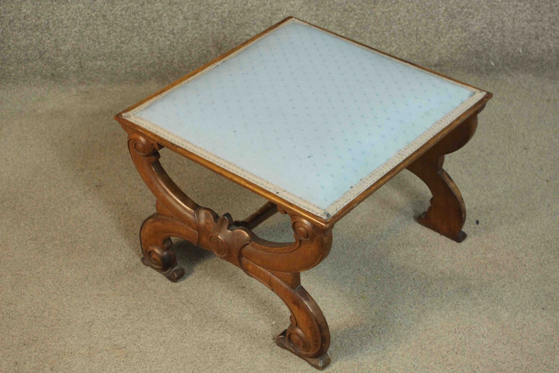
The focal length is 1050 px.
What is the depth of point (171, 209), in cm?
167.5
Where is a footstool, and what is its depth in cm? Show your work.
Location: (296, 154)
Opposite edges: (142, 224), (489, 93)
Size in pixels = √((489 - 142)² + (224 - 93)²) = 371 px
Real size ≈ 57.0 cm
Distance = focal length · real size / size in pixels = 1050 · 57.0 / 371 = 161.3 cm
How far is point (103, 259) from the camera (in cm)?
181.8
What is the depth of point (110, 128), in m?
2.144
